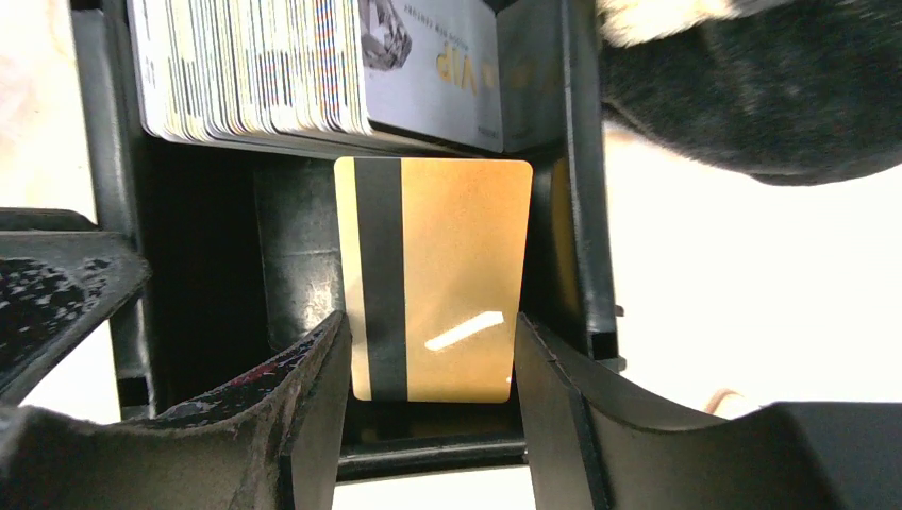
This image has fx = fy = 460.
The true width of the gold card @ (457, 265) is 5 cm.
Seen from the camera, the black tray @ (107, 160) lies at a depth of 10 cm.
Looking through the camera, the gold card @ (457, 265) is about 13 cm away.
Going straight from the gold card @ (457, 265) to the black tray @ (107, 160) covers 9 cm.
